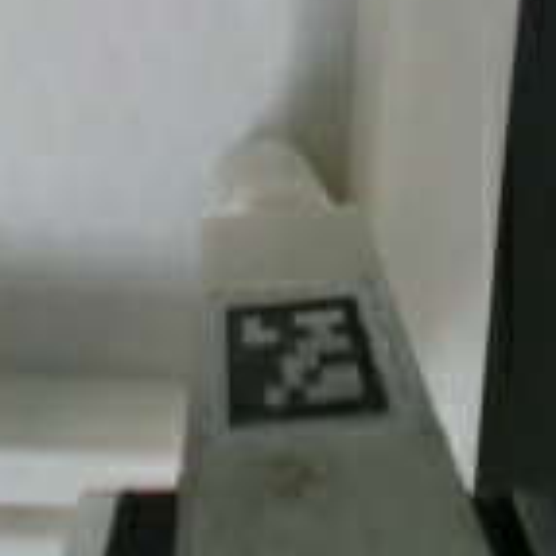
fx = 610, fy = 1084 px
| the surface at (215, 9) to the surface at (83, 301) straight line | 5.1 cm |
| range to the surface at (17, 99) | 13.9 cm |
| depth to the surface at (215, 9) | 14.2 cm |
